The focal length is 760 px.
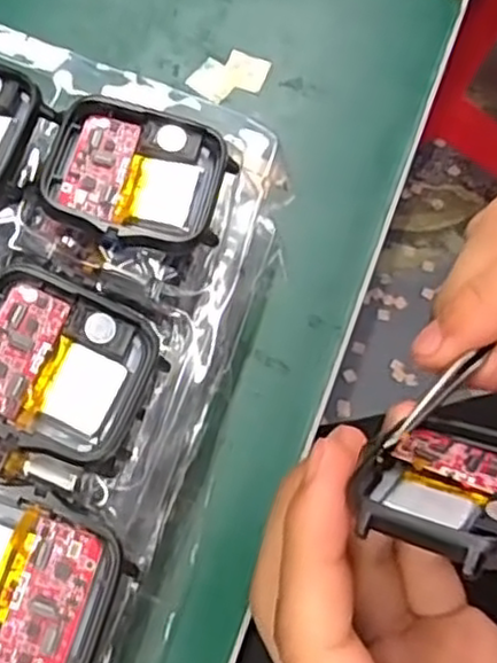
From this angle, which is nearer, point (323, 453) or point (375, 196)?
point (323, 453)

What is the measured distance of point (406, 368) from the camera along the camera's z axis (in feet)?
3.329

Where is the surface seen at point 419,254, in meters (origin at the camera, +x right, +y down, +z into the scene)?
(0.234, -0.109, 1.101)

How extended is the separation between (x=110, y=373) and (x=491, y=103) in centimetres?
120.4

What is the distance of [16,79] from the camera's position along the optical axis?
0.188 m

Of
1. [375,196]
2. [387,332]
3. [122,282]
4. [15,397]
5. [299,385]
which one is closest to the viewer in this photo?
[15,397]

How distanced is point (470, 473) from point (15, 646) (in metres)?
0.107

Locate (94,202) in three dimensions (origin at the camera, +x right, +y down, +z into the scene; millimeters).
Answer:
(-38, -32, 184)

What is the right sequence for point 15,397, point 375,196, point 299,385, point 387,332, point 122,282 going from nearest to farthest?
1. point 15,397
2. point 122,282
3. point 299,385
4. point 375,196
5. point 387,332

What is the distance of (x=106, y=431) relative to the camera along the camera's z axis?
0.174m

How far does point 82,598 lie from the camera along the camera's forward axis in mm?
159

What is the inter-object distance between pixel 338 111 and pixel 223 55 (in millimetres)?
47

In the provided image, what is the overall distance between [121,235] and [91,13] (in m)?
0.139

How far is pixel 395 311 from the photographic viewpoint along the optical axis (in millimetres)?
1051

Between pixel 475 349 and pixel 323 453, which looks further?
pixel 475 349

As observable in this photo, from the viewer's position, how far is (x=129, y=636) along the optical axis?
188 millimetres

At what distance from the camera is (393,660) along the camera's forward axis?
8.14 inches

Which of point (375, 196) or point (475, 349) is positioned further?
point (375, 196)

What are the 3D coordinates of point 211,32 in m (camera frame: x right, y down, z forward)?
(-0.014, -0.112, 0.283)

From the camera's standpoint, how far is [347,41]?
292 mm

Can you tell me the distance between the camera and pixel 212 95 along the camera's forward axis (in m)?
0.275

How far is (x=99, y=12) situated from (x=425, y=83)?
124 millimetres

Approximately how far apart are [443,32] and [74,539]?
239 mm
